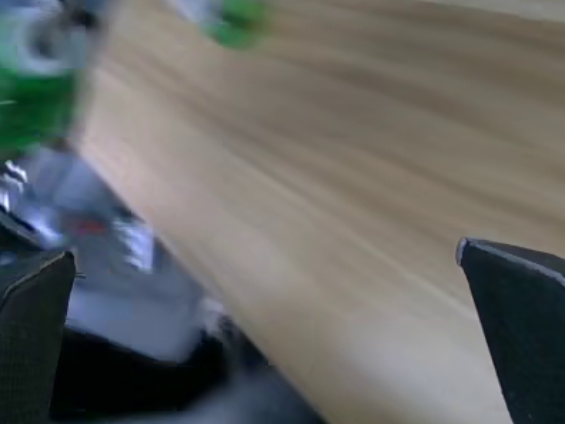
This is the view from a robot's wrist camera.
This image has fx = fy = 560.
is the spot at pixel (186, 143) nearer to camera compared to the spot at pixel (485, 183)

no

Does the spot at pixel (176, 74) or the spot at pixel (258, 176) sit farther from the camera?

the spot at pixel (176, 74)

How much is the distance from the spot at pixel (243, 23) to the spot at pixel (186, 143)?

116 mm

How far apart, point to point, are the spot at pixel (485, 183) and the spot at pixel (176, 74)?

335 mm

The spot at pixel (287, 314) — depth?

349 mm

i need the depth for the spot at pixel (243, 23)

421 mm

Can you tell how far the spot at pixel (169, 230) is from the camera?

476 mm

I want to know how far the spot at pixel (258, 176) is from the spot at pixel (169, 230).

122 mm

